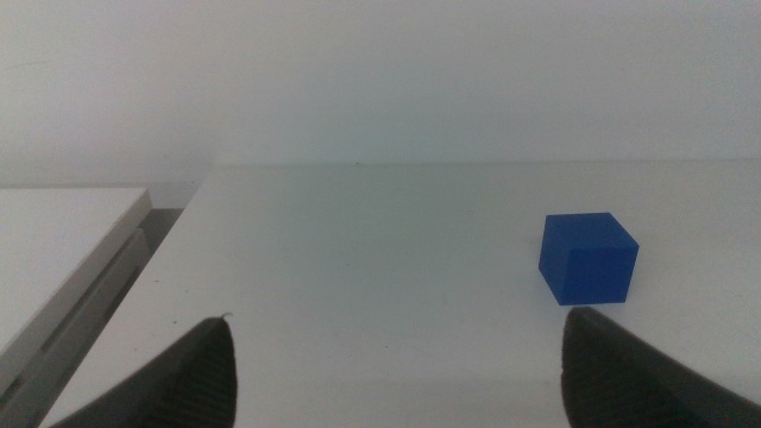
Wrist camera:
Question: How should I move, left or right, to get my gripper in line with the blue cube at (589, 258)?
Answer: right

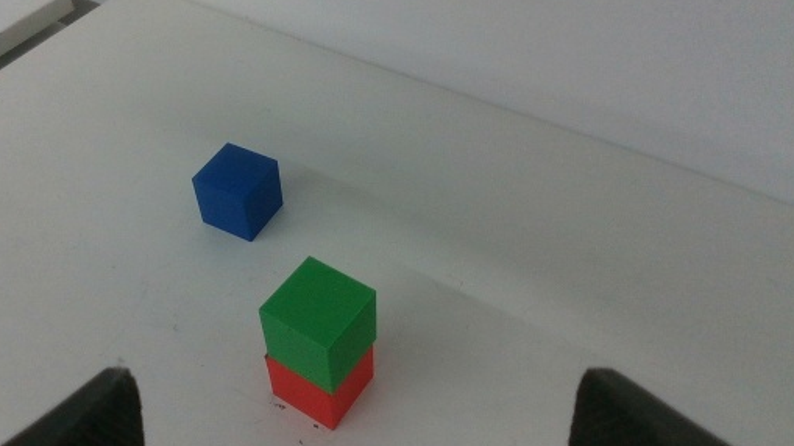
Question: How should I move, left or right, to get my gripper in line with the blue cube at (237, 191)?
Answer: left

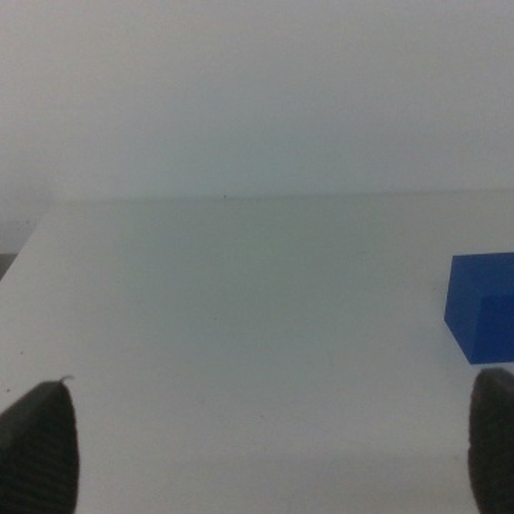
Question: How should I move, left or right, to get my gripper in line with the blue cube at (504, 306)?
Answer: right

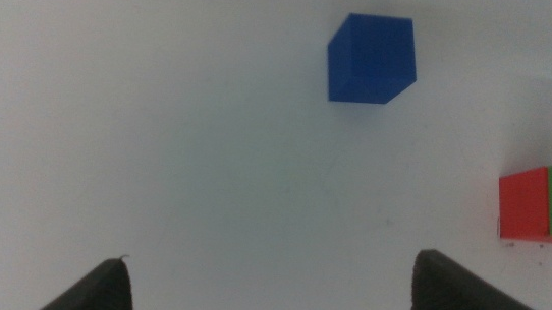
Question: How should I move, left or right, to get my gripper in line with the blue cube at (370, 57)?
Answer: right

